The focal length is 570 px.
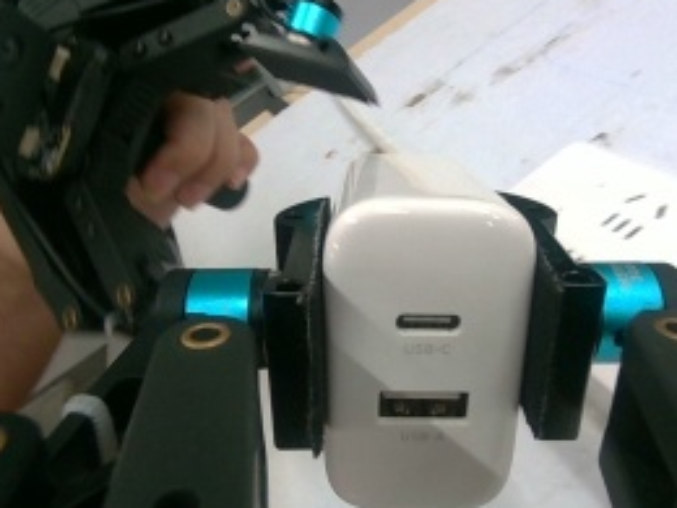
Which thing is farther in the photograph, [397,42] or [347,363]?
[397,42]

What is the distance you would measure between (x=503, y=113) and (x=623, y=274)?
30.5cm

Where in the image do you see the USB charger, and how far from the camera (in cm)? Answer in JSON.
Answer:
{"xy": [430, 352], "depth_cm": 9.3}

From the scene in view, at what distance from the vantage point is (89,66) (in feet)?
0.642

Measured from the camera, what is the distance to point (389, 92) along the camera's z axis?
1.556 feet

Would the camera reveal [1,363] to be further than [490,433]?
Yes

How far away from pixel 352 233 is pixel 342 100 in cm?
42.8

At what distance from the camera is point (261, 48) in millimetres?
184

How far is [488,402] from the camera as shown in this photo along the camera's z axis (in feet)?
0.312

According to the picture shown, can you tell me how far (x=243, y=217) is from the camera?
45.5cm

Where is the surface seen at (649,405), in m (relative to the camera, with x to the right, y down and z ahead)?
(0.039, 0.019, 0.068)

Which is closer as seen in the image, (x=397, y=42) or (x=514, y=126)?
(x=514, y=126)

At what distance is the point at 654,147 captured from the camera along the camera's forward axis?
0.937 feet

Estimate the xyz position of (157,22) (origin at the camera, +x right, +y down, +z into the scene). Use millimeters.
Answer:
(-63, -81, 203)

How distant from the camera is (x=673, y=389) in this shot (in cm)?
6.4

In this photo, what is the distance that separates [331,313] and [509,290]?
0.029 m

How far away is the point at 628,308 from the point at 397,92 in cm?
40.5

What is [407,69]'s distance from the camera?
0.488 meters
